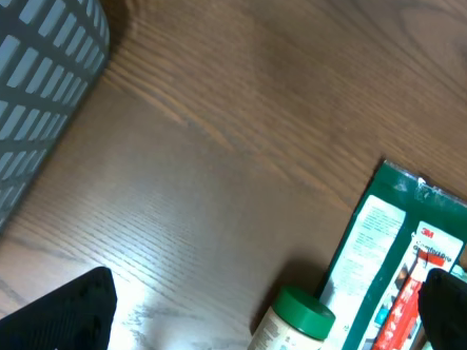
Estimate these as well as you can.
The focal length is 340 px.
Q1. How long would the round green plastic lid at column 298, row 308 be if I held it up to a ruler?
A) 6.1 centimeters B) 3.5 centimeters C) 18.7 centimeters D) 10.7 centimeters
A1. A)

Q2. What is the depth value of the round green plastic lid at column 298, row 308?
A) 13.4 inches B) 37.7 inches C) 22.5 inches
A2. A)

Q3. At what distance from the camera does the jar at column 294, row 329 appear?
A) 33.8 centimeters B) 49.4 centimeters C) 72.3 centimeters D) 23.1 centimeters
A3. A)

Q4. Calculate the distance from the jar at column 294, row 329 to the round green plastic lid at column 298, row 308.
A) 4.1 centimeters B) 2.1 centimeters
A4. B)

